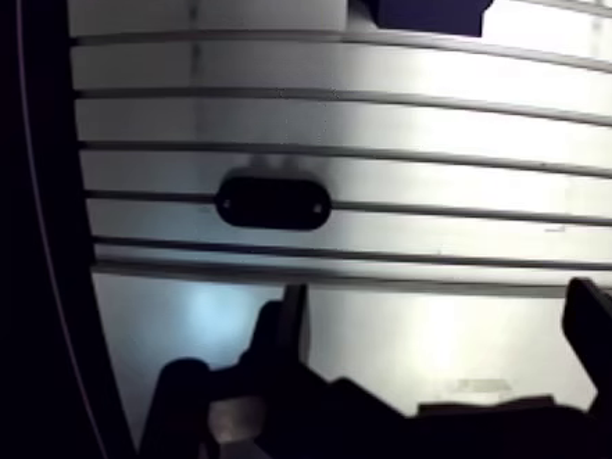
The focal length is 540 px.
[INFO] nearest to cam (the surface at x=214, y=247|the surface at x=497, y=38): The surface at x=497, y=38.
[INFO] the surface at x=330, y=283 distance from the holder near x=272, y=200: 102 millimeters.
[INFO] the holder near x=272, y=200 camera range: 470 millimeters.
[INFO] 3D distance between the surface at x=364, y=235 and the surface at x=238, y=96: 170 millimeters.
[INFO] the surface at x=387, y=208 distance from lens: 482 millimeters.
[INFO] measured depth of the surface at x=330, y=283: 510 millimeters.
